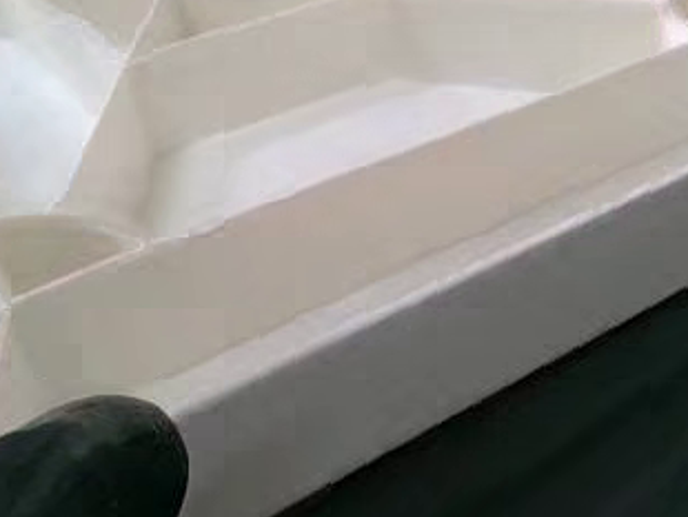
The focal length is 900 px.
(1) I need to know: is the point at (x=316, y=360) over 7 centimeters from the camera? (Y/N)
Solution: Y
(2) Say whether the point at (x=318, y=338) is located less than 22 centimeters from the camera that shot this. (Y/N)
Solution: Y
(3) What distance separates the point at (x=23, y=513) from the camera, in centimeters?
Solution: That's 6.9 centimeters.
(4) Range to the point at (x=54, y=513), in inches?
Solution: Its depth is about 2.8 inches.
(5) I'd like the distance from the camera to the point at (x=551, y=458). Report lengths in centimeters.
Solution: I'd say 16.0 centimeters.
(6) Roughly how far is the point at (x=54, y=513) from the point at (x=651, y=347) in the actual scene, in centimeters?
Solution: I'd say 13.9 centimeters.
